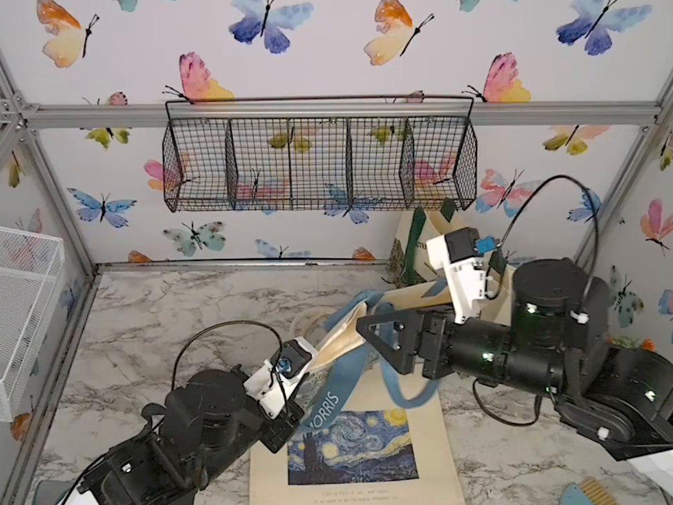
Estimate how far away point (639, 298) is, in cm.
106.3
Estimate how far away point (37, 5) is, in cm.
83.6
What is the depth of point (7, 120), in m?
0.92
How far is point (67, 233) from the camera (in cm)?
115.9
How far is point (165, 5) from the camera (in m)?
0.84
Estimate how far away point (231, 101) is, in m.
0.96
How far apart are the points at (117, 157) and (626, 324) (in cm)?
111.5
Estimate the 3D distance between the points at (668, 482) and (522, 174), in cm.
82.1
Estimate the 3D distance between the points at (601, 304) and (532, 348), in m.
0.07
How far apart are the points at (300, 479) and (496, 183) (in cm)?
74.1
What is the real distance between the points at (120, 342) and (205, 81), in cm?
55.3
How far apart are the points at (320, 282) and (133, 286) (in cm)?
43.6
